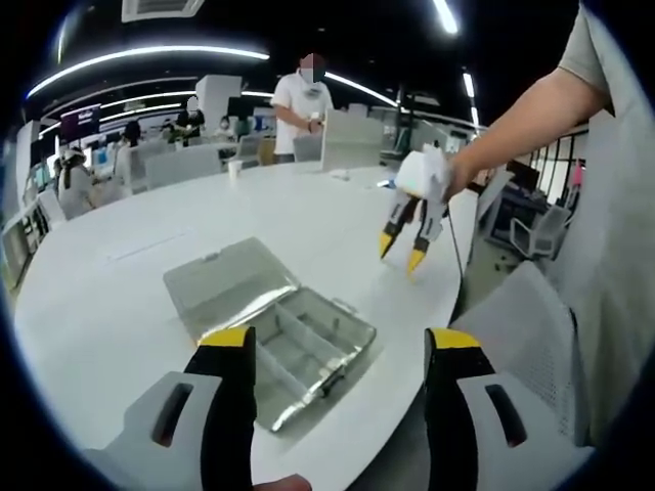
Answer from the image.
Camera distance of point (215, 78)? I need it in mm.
3110 millimetres

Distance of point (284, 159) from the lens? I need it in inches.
61.4 inches

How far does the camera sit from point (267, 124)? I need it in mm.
4272 millimetres

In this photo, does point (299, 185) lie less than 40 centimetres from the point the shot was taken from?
no

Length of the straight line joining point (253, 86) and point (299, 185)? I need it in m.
4.557 metres

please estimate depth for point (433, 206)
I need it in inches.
12.1 inches

